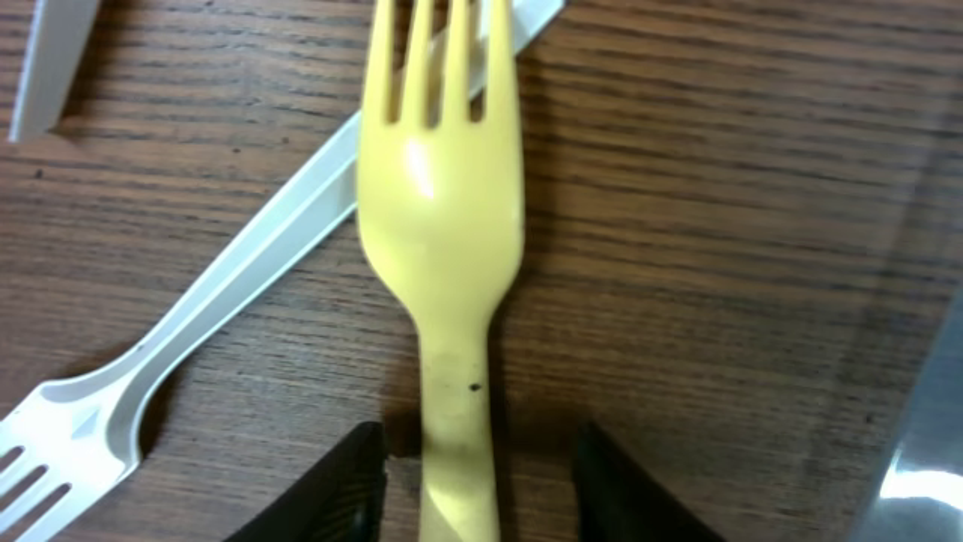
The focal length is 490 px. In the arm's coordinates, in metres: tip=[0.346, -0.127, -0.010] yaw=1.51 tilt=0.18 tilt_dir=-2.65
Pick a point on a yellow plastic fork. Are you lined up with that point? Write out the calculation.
Yellow plastic fork: at (440, 172)
Spot straight below the gripper: (477, 445)
Offset right in the image ≈ -0.005 m
Offset up in the image ≈ 0.053 m
Image right, in the arm's axes = (cos(yaw), sin(yaw)) = (cos(1.51), sin(1.51)) = (0.061, 0.998)
Image up, in the arm's axes = (-sin(yaw), cos(yaw)) = (-0.998, 0.061)
Move = offset right * image right + offset up * image up = -0.005 * (0.061, 0.998) + 0.053 * (-0.998, 0.061) = (-0.053, -0.002) m
Target = tip + move = (0.346, -0.127) + (-0.053, -0.002) = (0.293, -0.129) m
Distance to move = sqrt((-0.053)^2 + (-0.002)^2) = 0.053 m
Lined up (within 0.02 m)? 0.053 >= 0.02, so no
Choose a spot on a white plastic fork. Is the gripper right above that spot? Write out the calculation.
White plastic fork: at (71, 426)
Spot straight below the gripper: (477, 445)
Offset right in the image ≈ -0.082 m
Offset up in the image ≈ 0.001 m
Image right, in the arm's axes = (cos(yaw), sin(yaw)) = (cos(1.51), sin(1.51)) = (0.061, 0.998)
Image up, in the arm's axes = (-sin(yaw), cos(yaw)) = (-0.998, 0.061)
Move = offset right * image right + offset up * image up = -0.082 * (0.061, 0.998) + 0.001 * (-0.998, 0.061) = (-0.006, -0.082) m
Target = tip + move = (0.346, -0.127) + (-0.006, -0.082) = (0.340, -0.209) m
Distance to move = sqrt((-0.006)^2 + (-0.082)^2) = 0.082 m
Lined up (within 0.02 m)? 0.082 >= 0.02, so no
